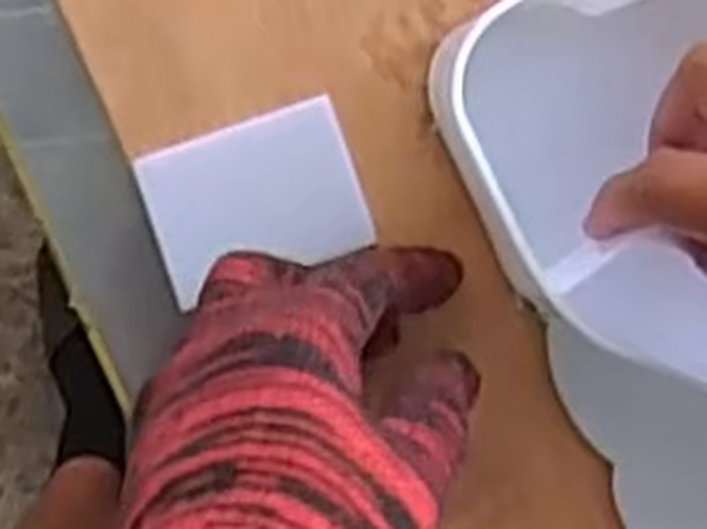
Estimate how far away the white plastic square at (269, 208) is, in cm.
46.9
